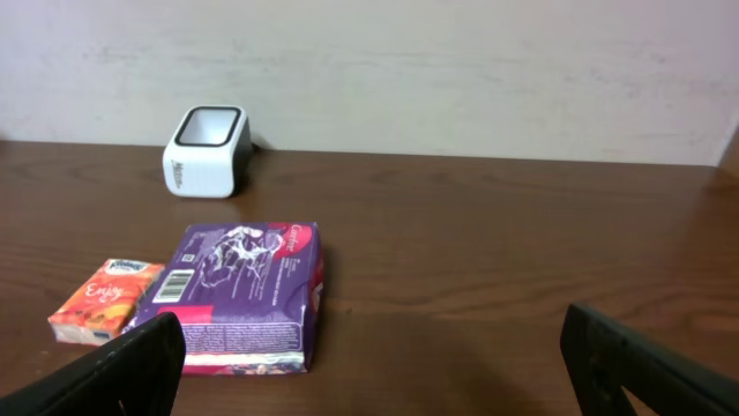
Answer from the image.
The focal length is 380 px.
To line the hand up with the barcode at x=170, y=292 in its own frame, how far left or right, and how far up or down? 5.4 inches to the left, then 3.6 inches down
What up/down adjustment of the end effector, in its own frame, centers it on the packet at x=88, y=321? 4.6 inches down
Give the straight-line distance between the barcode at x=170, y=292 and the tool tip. 8.4 inches
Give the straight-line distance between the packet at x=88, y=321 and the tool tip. 10.6 inches
